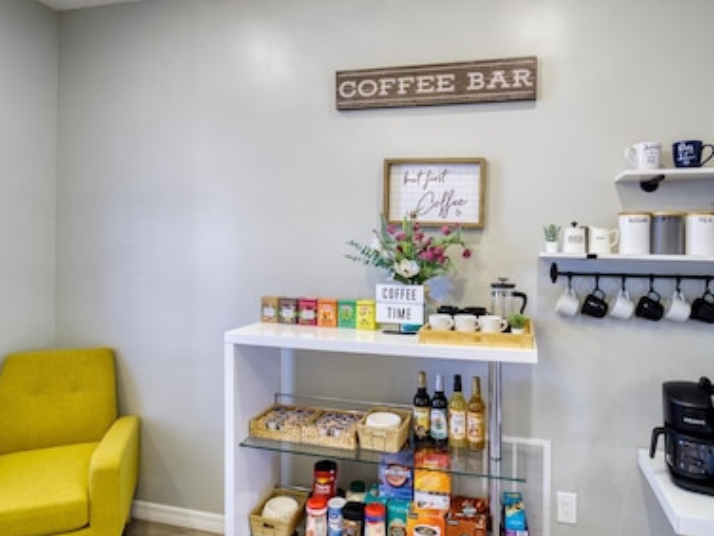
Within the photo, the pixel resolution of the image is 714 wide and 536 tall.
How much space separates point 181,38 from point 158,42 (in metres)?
0.14

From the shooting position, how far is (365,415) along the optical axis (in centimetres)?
195

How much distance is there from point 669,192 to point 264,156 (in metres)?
1.80

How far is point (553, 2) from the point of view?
1.70 meters

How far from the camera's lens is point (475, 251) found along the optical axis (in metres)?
1.89

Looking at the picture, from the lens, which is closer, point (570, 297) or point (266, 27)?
point (570, 297)

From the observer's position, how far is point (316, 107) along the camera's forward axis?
209 cm

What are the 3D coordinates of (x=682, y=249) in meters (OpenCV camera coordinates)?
(1.22, -0.07, 1.53)

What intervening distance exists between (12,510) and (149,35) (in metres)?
2.19

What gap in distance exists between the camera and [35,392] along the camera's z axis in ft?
7.91

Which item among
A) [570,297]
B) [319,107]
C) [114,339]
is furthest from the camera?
[114,339]

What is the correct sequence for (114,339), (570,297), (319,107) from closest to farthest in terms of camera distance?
(570,297)
(319,107)
(114,339)

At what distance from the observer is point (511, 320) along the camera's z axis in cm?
170

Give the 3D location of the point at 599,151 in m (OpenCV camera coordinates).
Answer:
(1.00, -0.48, 1.69)

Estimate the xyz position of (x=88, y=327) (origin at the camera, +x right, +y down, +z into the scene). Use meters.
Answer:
(-1.43, 0.31, 2.62)

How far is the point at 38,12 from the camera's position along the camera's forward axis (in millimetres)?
2498

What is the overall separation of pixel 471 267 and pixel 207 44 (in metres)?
1.73

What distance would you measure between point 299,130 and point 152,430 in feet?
5.68

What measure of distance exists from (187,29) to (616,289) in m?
2.41

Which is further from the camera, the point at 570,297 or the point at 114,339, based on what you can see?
the point at 114,339

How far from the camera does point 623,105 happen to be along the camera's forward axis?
1.65 m

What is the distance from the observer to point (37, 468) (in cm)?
214

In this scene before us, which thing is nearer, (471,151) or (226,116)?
(471,151)
